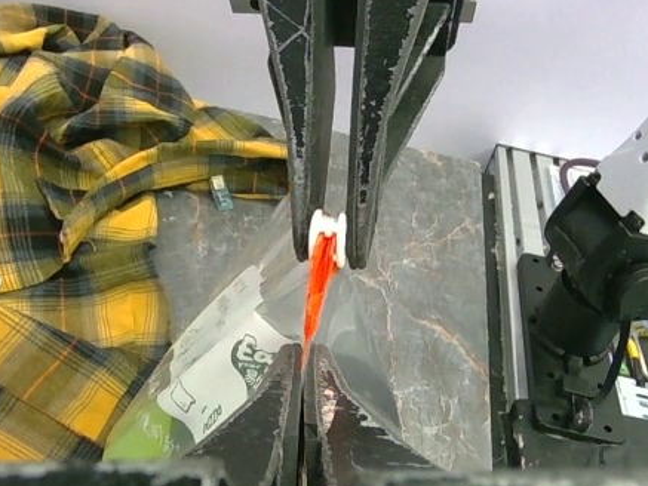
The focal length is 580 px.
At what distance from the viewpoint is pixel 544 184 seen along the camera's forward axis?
687mm

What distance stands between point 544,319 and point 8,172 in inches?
17.71

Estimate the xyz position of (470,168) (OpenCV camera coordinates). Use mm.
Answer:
(173, -88, 695)

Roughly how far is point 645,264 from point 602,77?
35.2 cm

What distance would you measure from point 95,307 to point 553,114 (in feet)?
1.827

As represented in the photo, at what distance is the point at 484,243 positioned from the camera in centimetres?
59.3

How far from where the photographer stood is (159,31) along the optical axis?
2.332 feet

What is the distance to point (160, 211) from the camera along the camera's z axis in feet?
1.815

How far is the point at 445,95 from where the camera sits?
0.704 m

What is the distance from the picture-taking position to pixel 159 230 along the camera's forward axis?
53.4cm

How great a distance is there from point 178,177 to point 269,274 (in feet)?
1.242

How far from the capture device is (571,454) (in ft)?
1.367

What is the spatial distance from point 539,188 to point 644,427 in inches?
12.46

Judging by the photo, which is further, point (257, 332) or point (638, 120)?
point (638, 120)

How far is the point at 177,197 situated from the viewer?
57.1 centimetres

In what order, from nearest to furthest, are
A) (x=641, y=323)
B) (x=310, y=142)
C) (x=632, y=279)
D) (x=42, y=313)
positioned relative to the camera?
(x=310, y=142) < (x=632, y=279) < (x=42, y=313) < (x=641, y=323)

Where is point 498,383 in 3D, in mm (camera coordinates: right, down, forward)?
(144, 116, 472)

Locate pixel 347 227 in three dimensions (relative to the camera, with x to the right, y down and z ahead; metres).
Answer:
(0.006, -0.004, 0.157)

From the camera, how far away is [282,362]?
5.04 inches

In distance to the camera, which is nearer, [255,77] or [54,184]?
[54,184]

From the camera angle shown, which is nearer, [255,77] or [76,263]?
[76,263]

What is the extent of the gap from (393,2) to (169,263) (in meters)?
0.407

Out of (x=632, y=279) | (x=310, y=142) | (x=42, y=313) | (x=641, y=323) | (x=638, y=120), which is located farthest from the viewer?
(x=638, y=120)
